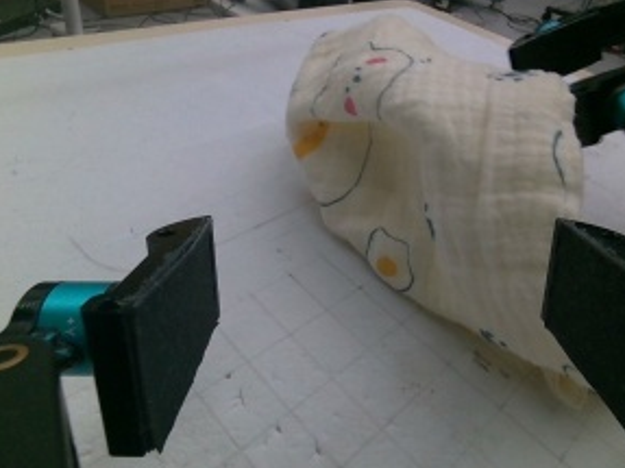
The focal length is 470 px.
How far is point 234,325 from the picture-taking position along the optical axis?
179mm

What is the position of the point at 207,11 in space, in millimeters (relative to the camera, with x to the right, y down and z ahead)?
(-503, -1075, 2271)

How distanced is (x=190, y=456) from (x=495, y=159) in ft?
0.422

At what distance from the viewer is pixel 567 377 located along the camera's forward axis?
16.7 centimetres

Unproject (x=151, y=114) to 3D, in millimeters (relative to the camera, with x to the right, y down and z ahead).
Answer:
(-97, -73, 288)

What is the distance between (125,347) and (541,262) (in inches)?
4.68

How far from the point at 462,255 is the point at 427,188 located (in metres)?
0.026

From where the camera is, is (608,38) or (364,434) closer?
(364,434)

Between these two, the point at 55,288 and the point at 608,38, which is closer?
the point at 55,288

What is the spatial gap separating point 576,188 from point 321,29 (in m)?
0.370

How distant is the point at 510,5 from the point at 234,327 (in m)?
3.776

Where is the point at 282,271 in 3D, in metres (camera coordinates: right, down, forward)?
(-0.013, 0.016, 0.203)

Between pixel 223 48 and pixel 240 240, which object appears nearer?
pixel 240 240

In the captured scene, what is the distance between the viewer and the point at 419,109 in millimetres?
155

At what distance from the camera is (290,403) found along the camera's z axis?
15.8 cm

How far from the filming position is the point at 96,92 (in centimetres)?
29.9

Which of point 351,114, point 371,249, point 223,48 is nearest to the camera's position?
point 351,114

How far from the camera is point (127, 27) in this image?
6.649 feet

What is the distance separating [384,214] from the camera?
196 millimetres

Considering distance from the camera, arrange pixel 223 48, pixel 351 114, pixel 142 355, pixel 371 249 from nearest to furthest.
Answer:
pixel 142 355 < pixel 351 114 < pixel 371 249 < pixel 223 48

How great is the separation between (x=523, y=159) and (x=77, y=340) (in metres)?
0.128

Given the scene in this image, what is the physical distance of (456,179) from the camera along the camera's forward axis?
0.150 metres

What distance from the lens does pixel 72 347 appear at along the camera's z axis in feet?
0.242
